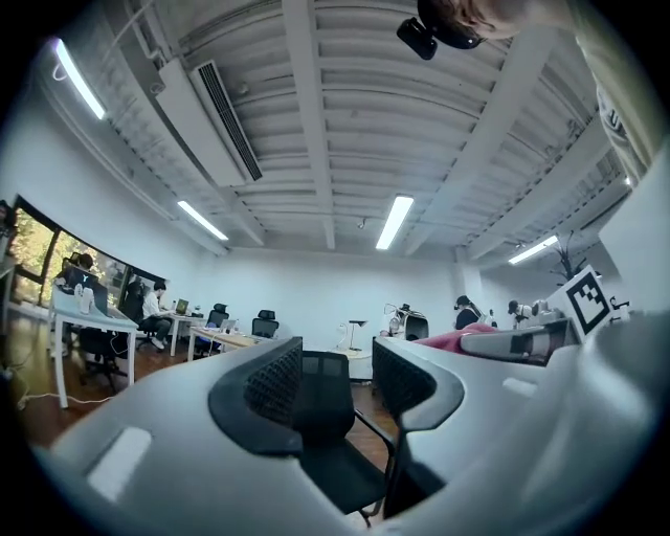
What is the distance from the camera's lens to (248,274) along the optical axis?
3271 mm

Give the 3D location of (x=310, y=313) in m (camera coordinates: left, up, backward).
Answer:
(0.501, -0.977, -2.963)

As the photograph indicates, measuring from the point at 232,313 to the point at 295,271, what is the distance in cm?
166.5

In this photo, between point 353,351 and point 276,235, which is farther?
point 276,235

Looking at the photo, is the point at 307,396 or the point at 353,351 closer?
the point at 307,396

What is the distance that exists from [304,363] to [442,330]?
3167mm

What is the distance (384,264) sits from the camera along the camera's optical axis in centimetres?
326.6

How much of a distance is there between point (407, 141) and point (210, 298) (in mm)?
4566

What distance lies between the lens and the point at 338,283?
124.41 inches

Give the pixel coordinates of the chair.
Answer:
[326, 420]

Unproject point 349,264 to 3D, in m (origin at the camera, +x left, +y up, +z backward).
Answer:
(-0.270, -0.021, -3.290)

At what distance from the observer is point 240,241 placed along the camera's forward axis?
3.480 metres

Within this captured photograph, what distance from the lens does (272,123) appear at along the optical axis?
1.266 metres

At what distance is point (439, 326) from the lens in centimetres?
276.9

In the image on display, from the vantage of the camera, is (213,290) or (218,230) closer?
(218,230)

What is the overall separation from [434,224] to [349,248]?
1.752m

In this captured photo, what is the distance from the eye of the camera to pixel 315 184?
1.773 metres

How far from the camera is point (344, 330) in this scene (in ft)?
7.481
